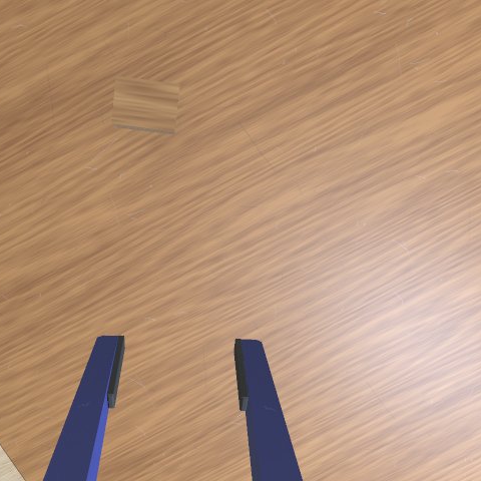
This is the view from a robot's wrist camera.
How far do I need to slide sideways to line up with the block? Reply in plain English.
Best guess: 20 millimetres to the left.
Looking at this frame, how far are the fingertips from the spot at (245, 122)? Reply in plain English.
168 millimetres from the fingertips.
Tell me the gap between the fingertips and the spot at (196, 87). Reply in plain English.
It measures 174 millimetres.
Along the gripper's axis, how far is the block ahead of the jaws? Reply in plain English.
Something like 137 millimetres.
